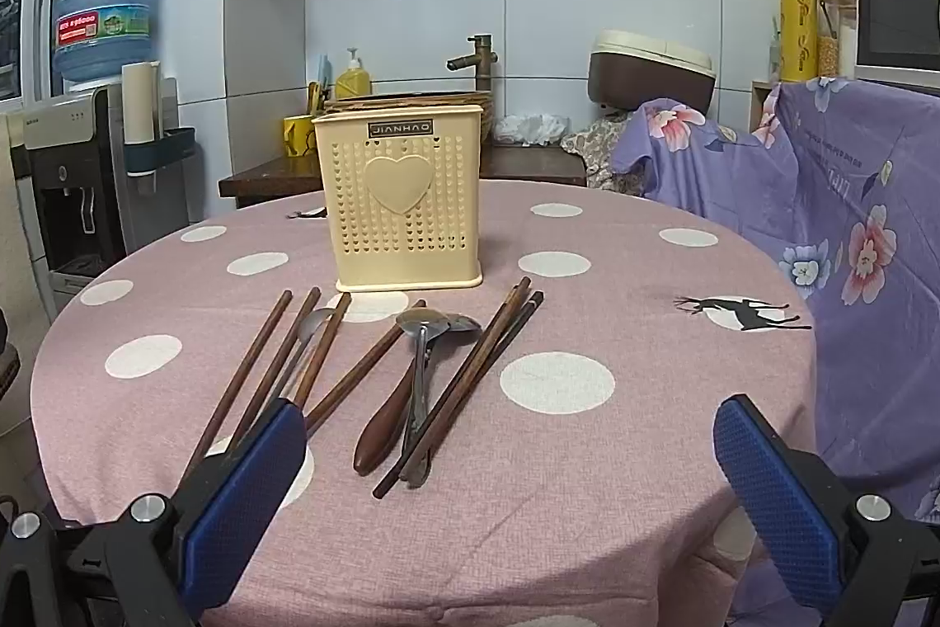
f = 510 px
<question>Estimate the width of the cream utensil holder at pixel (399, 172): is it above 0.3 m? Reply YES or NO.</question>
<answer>NO</answer>
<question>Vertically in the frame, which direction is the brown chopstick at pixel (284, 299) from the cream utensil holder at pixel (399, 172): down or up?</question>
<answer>down</answer>
